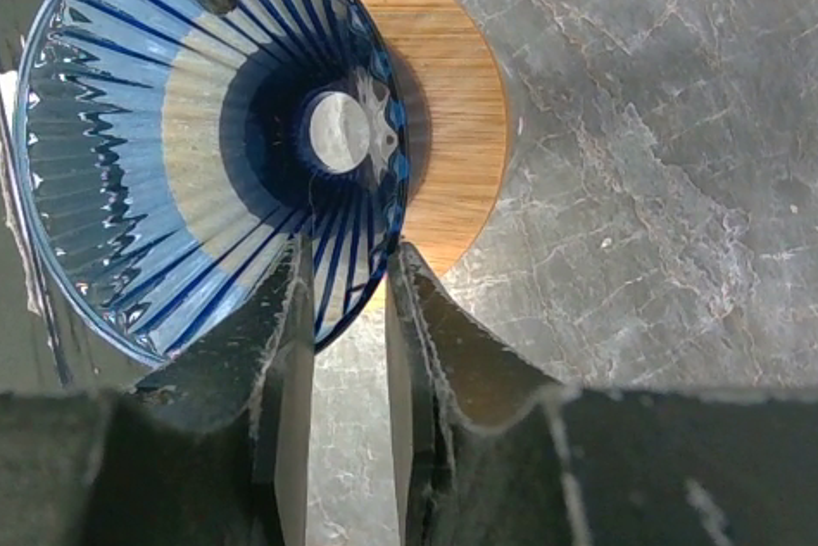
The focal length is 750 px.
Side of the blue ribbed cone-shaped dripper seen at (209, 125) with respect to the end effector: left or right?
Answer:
My answer: left.
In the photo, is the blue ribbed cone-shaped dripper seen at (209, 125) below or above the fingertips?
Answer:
In the photo, the blue ribbed cone-shaped dripper seen at (209, 125) is above the fingertips.
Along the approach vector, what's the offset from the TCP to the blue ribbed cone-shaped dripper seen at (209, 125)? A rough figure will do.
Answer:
2 inches.
